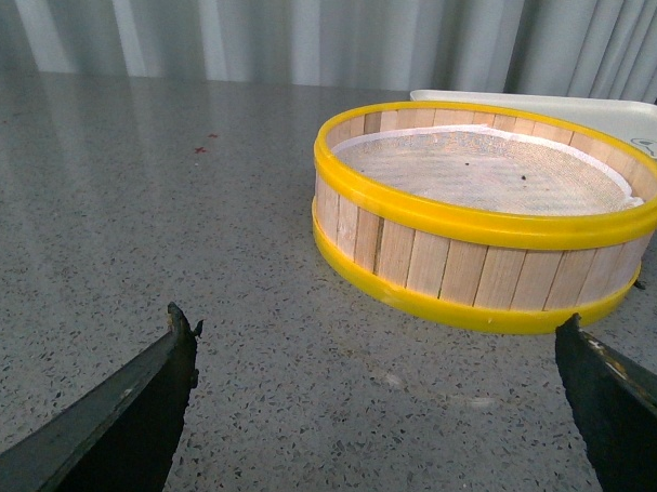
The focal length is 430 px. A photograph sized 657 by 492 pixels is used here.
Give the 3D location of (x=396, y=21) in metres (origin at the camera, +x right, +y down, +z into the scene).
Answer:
(0.108, -0.355, 0.679)

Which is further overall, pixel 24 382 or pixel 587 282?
pixel 587 282

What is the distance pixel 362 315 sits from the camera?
23.2cm

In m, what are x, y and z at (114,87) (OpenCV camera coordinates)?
(-0.335, -0.249, 0.676)

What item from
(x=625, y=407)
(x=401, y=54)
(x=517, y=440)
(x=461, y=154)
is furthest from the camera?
(x=401, y=54)

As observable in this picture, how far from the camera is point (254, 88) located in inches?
27.85

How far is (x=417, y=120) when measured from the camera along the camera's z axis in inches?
14.72

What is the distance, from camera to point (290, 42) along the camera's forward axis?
0.710 m

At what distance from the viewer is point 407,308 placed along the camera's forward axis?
23.3cm

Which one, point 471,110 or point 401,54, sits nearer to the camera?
point 471,110

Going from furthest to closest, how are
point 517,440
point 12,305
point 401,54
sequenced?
point 401,54 > point 12,305 > point 517,440

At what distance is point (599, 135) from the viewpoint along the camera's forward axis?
31.4cm

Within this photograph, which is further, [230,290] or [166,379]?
[230,290]

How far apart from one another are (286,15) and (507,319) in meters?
0.647

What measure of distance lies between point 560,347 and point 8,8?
0.932 m

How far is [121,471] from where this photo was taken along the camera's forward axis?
0.071m

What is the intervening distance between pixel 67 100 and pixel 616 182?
65.9cm

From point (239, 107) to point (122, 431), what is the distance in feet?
1.900

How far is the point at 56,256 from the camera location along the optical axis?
0.269 metres

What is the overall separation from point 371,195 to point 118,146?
13.15 inches

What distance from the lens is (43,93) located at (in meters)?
0.626

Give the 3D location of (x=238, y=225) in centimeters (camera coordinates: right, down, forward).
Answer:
(-6.4, -1.5, 31.0)

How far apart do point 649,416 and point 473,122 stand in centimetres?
34.1
